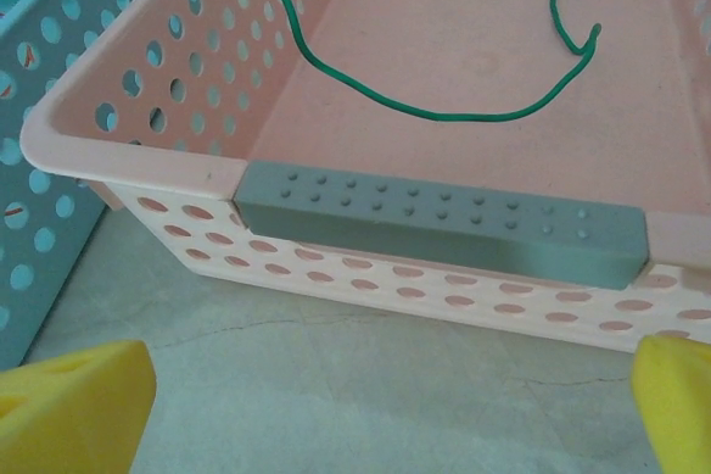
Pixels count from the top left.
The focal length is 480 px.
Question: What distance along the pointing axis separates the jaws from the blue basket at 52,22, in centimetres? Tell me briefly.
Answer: 10.7 cm more.

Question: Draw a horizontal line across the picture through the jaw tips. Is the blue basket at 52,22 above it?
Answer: Yes.

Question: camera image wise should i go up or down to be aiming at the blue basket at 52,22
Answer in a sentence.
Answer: Move up in the image.

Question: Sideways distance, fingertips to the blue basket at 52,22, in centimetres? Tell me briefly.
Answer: Best guess: 11.9 cm to the left.

